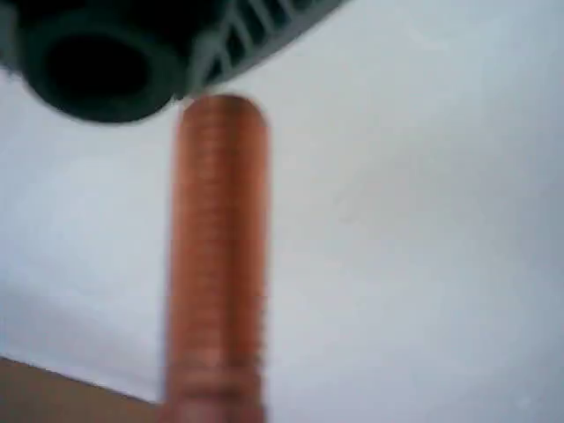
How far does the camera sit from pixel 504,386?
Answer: 19.6 centimeters.
